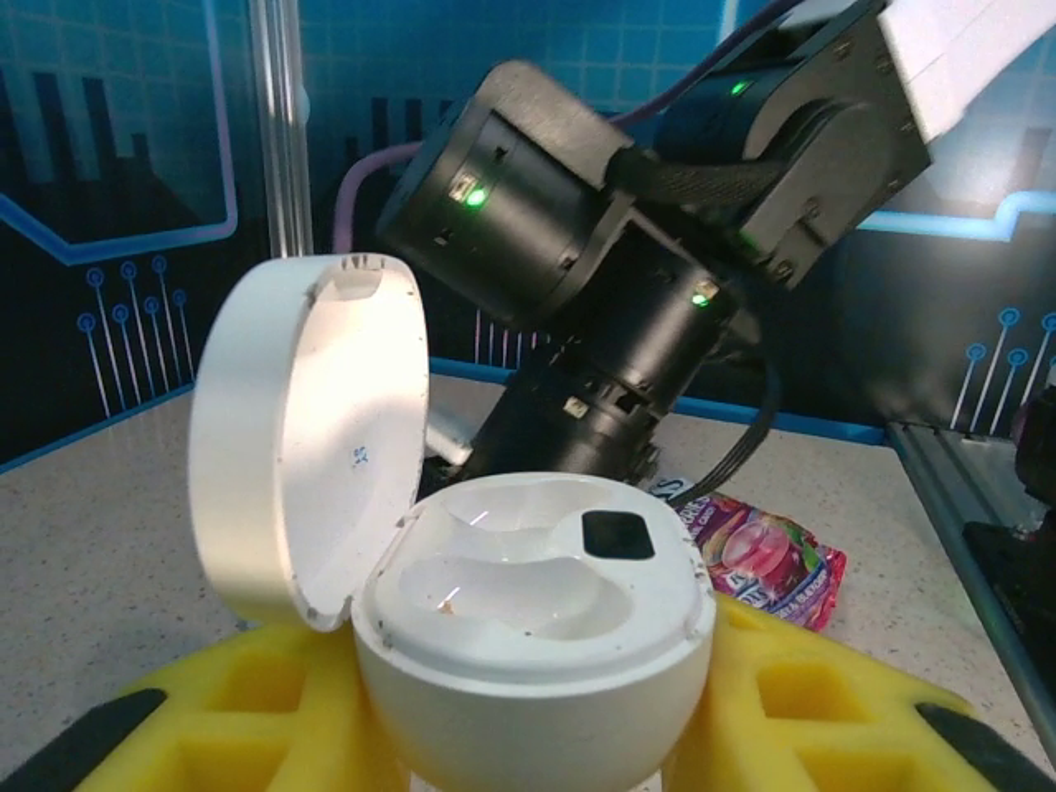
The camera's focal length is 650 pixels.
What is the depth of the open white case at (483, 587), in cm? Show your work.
Real span ≈ 5.7 cm
Endpoints: (209, 337), (666, 755)
Span in pixels = √((666 - 209)² + (755 - 337)²) = 619 px
Depth = focal length × real span / span in pixels = 650 × 5.7 / 619 = 6.0 cm
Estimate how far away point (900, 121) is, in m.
0.205
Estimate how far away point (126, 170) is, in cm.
60.7
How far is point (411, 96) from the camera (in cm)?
72.8
